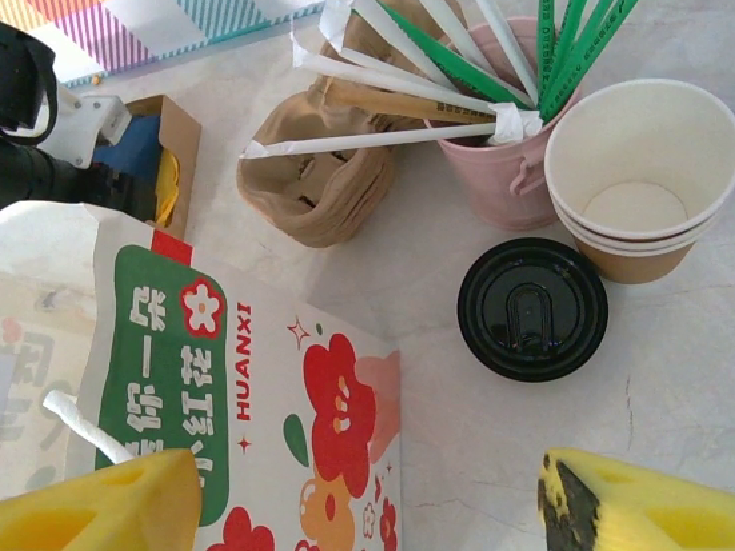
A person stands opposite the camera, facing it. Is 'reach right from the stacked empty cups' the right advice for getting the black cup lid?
Yes

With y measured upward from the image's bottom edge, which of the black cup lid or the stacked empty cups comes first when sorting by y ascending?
The black cup lid

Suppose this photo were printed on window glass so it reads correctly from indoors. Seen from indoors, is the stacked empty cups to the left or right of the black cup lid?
Right

